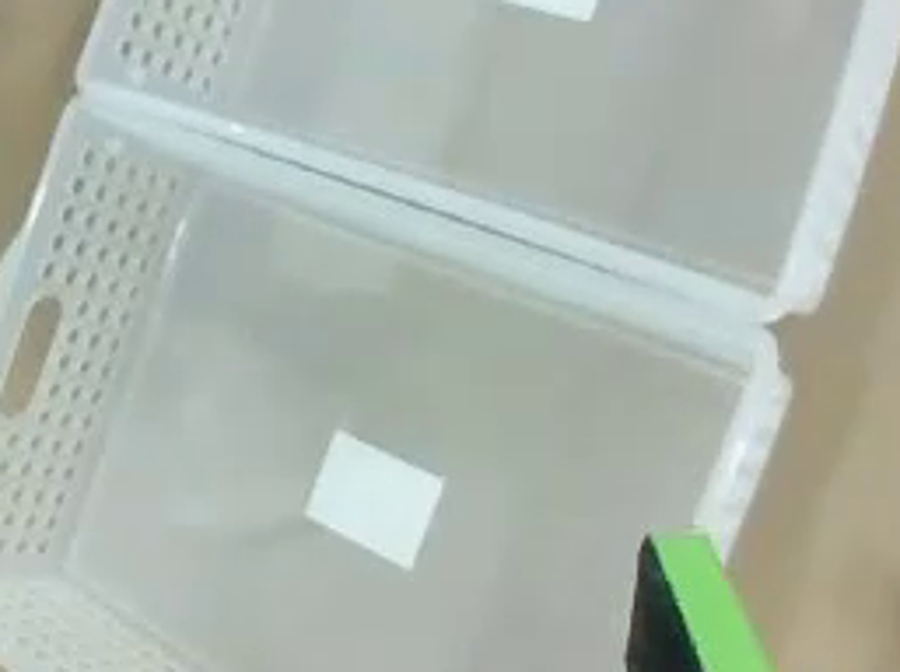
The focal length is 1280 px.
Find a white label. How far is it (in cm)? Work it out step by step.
Location: (369, 495)
Edge pixels: (354, 542), (393, 456)
Apparent span = sqrt((393 - 354)**2 + (542 - 456)**2) = 94 px
Actual span ~ 3.6 cm
Distance = focal length * actual span / apparent span = 1280 * 3.6 / 94 = 49.0 cm
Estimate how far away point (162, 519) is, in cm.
51.2
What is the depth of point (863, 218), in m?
0.38
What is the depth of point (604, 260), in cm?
35.0
